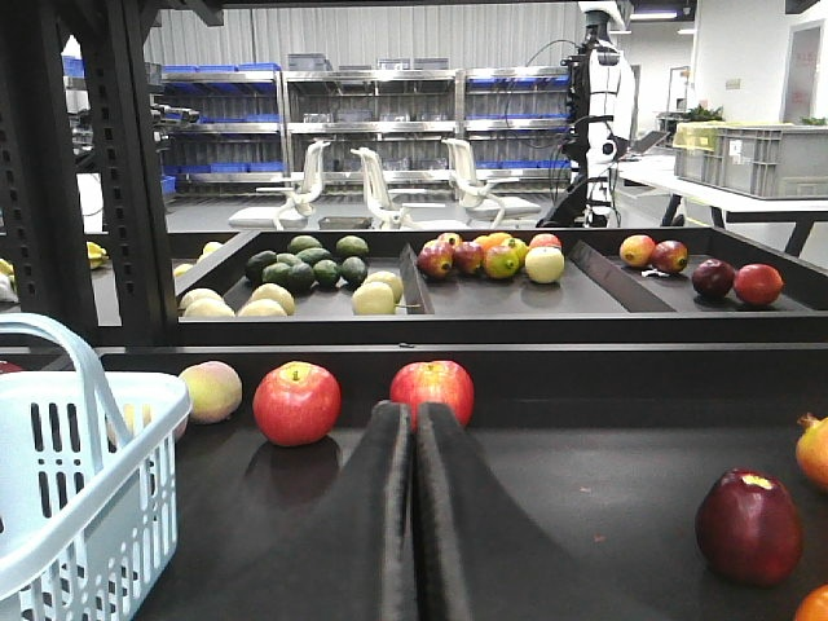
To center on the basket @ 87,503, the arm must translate left.
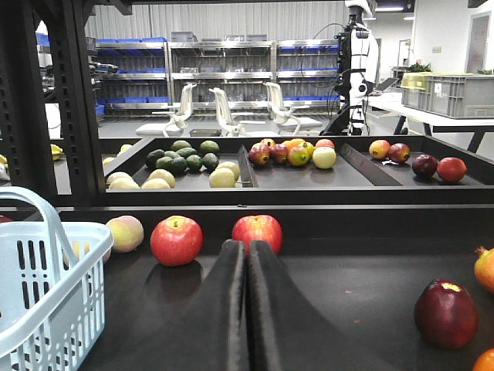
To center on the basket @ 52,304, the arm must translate left.
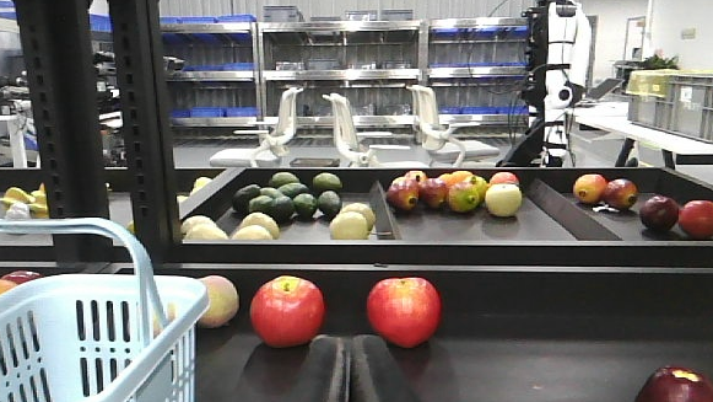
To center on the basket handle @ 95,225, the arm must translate left.
